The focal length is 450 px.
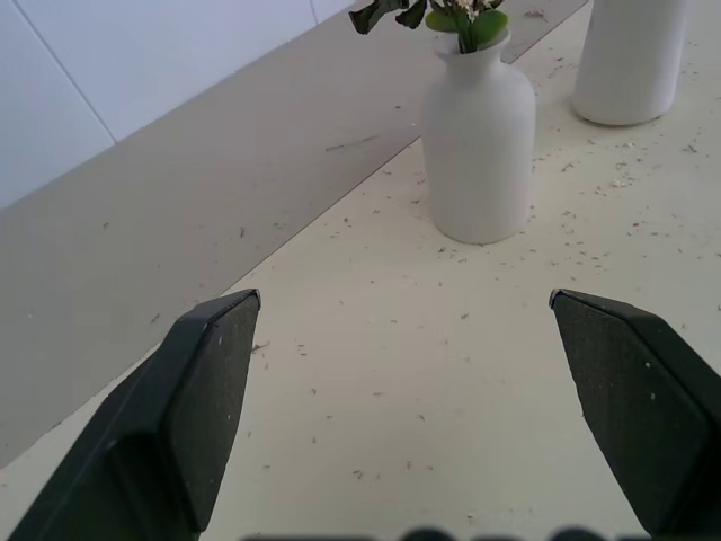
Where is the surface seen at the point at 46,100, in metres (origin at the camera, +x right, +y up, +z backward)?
(-0.384, 0.212, -0.535)

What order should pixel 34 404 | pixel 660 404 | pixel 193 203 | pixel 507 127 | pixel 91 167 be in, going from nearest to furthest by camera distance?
pixel 660 404 → pixel 507 127 → pixel 34 404 → pixel 193 203 → pixel 91 167

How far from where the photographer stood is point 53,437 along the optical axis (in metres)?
0.309

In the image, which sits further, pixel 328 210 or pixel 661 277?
pixel 328 210

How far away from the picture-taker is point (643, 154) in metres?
0.356

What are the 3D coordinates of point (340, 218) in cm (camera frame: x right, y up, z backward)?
(-1.8, 4.9, -39.4)

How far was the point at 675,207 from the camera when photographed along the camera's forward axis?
0.314m

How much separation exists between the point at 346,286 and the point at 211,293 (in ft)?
0.385

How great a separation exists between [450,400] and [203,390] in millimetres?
213

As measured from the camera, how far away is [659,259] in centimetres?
28.9

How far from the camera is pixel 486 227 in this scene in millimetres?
324

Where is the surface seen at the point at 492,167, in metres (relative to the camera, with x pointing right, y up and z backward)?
(0.086, 0.069, -0.288)

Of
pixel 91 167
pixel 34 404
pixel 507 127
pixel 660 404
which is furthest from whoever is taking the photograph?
pixel 91 167

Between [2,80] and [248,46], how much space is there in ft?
1.066

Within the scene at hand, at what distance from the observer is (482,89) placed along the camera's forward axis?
25.7 cm

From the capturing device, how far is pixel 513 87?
26.2cm

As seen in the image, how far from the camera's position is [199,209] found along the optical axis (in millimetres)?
453

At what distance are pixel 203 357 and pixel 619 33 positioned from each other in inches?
15.90

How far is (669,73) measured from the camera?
357 millimetres

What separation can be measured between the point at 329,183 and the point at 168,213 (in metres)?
0.176

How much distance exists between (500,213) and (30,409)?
378mm

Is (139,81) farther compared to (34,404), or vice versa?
(139,81)

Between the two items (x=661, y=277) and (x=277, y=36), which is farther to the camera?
(x=277, y=36)
